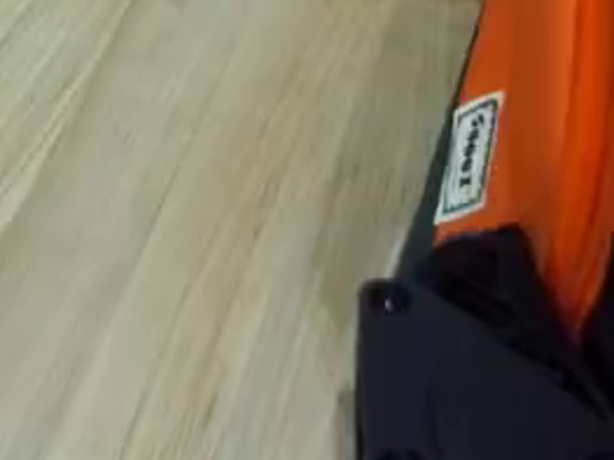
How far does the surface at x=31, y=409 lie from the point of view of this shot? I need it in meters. 0.257
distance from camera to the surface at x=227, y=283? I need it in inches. 10.6
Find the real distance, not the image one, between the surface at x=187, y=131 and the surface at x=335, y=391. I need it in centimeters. 10.5
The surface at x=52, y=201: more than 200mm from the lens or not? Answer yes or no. Yes.
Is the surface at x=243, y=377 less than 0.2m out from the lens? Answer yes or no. No.
